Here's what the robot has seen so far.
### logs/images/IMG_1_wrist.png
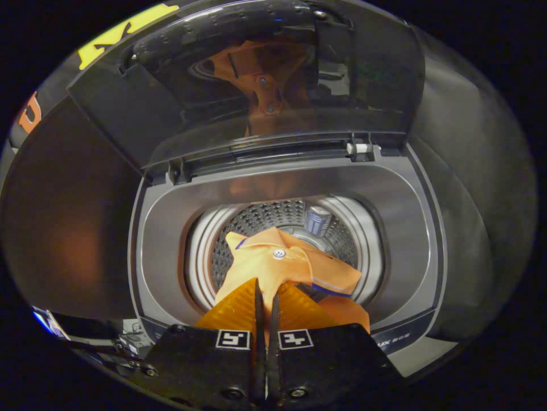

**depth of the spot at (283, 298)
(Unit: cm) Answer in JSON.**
{"estimate_cm": 11.1}

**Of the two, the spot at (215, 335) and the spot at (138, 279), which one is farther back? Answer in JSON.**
{"estimate": "spot at (138, 279)"}

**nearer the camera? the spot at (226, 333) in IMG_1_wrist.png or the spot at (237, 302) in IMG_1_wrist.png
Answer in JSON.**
{"estimate": "spot at (226, 333) in IMG_1_wrist.png"}

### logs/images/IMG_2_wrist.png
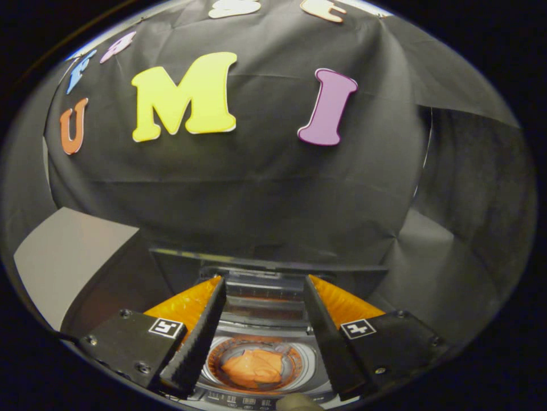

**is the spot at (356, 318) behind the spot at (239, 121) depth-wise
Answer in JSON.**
{"estimate": false}

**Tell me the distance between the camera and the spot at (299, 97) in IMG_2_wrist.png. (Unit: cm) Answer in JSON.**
{"estimate_cm": 41.5}

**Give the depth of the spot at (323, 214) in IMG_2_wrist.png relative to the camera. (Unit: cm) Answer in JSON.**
{"estimate_cm": 62.9}

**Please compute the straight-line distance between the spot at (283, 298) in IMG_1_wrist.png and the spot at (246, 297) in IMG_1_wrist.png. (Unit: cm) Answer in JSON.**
{"estimate_cm": 2.5}

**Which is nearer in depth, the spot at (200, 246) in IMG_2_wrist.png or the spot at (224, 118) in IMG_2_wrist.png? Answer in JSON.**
{"estimate": "spot at (224, 118) in IMG_2_wrist.png"}

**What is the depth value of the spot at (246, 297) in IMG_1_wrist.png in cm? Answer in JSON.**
{"estimate_cm": 10.8}

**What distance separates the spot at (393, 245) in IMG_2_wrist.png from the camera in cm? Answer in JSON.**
{"estimate_cm": 56.1}

